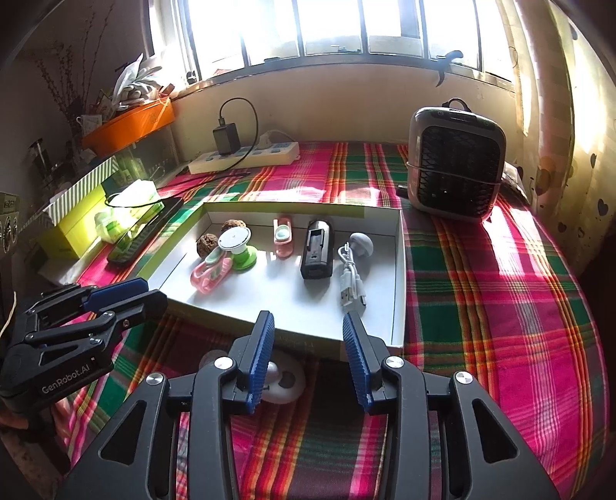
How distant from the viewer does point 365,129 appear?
480 millimetres

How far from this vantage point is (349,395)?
13.9 centimetres

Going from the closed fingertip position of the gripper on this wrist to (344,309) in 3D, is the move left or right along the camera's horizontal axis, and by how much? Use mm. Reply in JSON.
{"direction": "right", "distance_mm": 30}

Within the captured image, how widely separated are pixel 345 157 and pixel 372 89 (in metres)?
0.187

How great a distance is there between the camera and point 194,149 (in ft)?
1.898

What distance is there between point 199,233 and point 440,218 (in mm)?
307

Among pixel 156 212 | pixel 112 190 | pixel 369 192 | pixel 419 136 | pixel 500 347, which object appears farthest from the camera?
pixel 112 190

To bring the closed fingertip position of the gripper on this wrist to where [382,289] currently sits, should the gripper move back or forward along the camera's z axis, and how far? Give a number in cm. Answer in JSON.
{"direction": "forward", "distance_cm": 6.7}

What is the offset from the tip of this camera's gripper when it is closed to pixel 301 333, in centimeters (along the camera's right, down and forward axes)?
(-0.4, 0.9, 0.9)

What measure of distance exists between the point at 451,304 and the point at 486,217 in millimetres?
141

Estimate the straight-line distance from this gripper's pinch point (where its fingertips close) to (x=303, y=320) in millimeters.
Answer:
58

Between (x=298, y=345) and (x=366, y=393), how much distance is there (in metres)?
0.090

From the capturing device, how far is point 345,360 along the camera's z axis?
0.501 ft

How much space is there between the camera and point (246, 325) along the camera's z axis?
0.153 m

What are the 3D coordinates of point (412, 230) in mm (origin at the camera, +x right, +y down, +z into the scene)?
(121, -31, 250)

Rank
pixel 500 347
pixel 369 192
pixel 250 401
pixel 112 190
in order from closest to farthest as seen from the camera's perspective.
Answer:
pixel 250 401 < pixel 500 347 < pixel 369 192 < pixel 112 190

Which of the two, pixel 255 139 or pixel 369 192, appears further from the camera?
pixel 255 139

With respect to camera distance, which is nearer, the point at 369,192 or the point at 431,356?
the point at 431,356

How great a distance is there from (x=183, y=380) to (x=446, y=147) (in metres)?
0.283

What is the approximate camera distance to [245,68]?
16.48 inches

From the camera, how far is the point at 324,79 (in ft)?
1.360

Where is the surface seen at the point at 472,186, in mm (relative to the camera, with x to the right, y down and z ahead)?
(185, -80, 208)

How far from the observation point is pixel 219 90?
1.502 ft

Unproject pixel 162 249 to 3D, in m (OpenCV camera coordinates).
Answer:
(-0.158, -0.009, 0.226)

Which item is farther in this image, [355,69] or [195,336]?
[355,69]

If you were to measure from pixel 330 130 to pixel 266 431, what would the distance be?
56.6 cm

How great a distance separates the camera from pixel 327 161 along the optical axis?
16.74 inches
